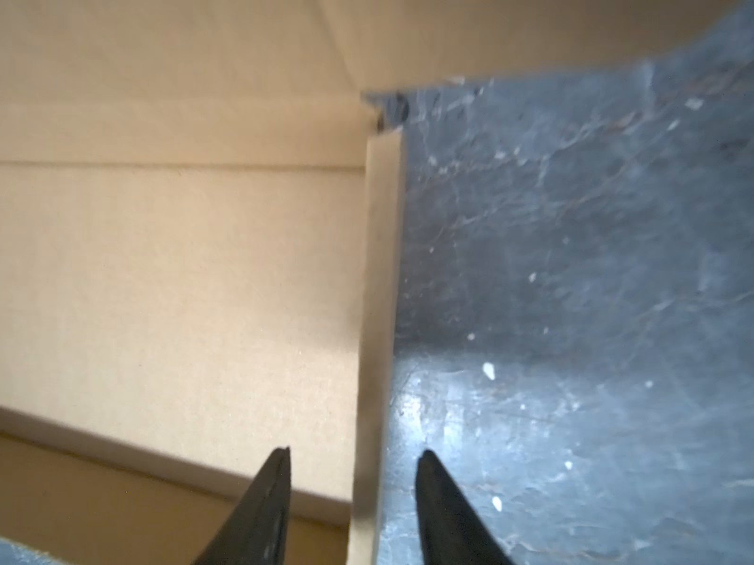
[request] Up-down offset from the TCP line to the box at pixel [164, 169], per the wrist camera in millimetres? Just the number. Use signs: + is down.
[reply] -66
[request] Is the box at pixel [164, 169] to your left, gripper-wise? Yes or no?
[reply] yes
[request] Please tell me the depth of the box at pixel [164, 169] as seen from the camera. Measure in millimetres. Just the number.
[reply] 145
